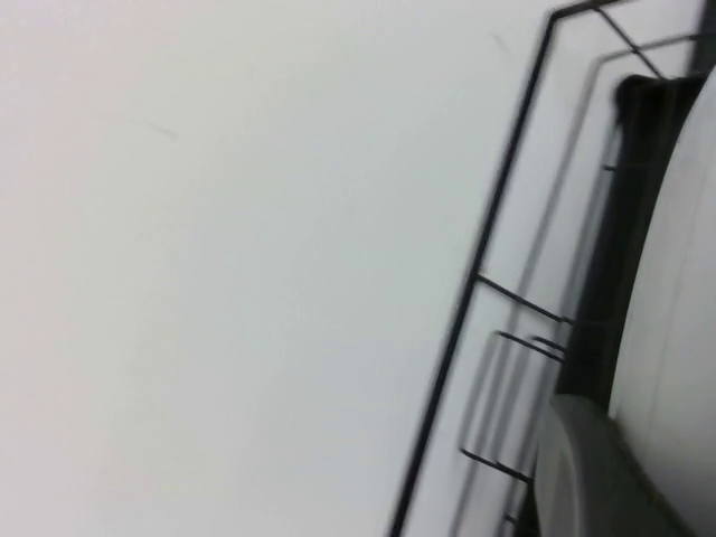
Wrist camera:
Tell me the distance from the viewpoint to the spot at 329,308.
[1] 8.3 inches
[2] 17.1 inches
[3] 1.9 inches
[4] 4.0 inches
[2]
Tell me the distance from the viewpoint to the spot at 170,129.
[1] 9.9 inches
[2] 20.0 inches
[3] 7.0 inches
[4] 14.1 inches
[4]
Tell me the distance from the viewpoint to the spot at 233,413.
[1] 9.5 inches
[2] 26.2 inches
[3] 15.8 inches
[3]
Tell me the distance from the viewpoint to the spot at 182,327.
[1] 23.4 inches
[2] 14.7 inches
[2]
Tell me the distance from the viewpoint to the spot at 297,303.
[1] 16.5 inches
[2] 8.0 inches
[1]
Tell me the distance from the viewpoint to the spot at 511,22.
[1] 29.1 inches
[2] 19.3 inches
[2]
